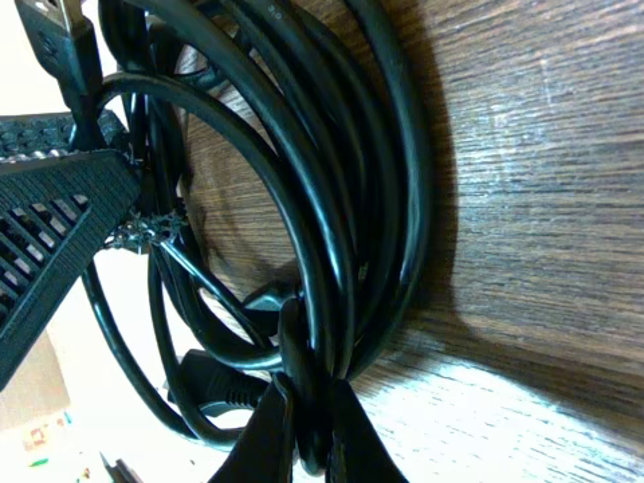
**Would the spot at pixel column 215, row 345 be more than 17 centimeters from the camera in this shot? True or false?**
False.

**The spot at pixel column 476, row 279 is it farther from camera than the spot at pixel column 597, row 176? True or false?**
True.

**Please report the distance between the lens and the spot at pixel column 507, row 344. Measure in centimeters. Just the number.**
8.4

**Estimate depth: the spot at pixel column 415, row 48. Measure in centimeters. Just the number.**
8.1

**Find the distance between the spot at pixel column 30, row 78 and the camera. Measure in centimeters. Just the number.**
34.0

